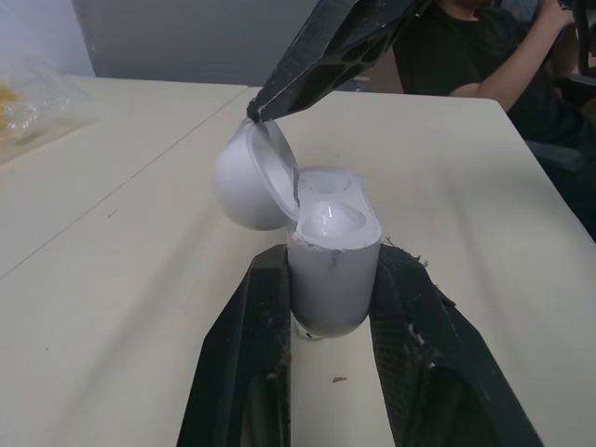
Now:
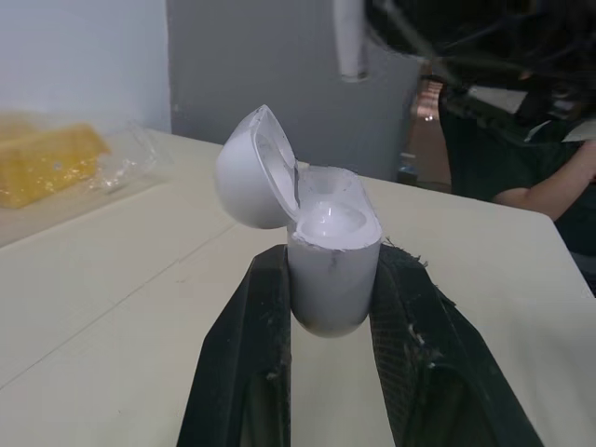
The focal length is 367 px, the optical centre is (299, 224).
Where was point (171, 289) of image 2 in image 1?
[100, 225]
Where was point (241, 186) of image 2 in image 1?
moved
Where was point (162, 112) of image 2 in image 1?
[77, 54]
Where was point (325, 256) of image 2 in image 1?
moved
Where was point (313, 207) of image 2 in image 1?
moved
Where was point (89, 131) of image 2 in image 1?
out of view
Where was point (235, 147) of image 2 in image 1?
moved
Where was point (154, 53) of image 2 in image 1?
out of view
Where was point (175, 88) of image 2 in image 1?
[86, 23]
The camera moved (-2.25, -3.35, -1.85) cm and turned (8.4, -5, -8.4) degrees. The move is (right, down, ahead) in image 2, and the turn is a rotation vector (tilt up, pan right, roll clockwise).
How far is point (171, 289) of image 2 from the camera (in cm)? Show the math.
In image 1: (100, 225)
Lens distortion: small
With the camera's turn undone = (100, 225) rotated by (-8.4, 5, 8.4) degrees = (137, 252)
Parallax in y = 252 - 289 = -37 px
Pixels from centre = 252 - 224 = 28 px
Depth = (focal length · move down - pixels from centre · move ahead) / parallax = (367 · (-3.35) - 28 · (-1.85)) / (-37) = (-1229.45 - (-51.8)) / (-37) = -1177.65 / (-37) = 31.8 cm
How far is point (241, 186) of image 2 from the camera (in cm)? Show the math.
In image 1: it moved, so can't triangulate
Depth ≈ 7.5 cm
